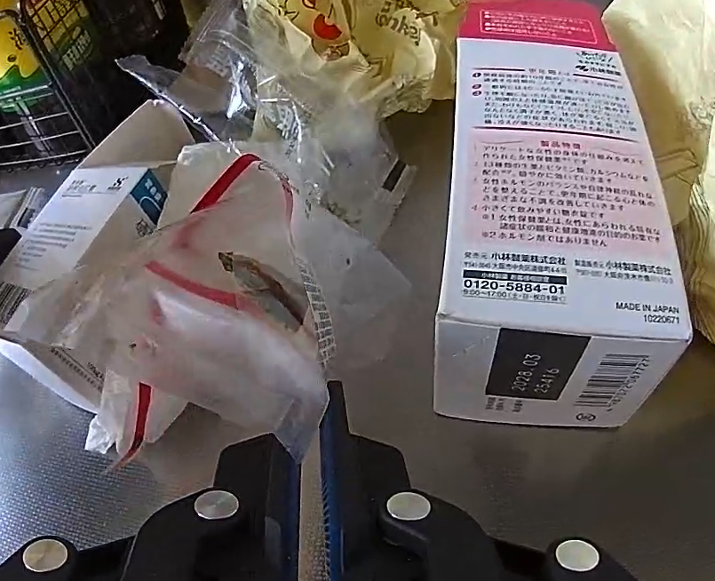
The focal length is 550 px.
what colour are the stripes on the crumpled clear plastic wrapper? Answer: the stripes are red.
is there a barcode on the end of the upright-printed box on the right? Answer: yes, there is
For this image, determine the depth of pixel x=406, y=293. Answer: That's 18.3 centimetres.
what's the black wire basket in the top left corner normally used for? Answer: holding or storing things
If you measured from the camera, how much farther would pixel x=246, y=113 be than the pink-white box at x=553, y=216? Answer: Around 7.9 centimetres deeper.
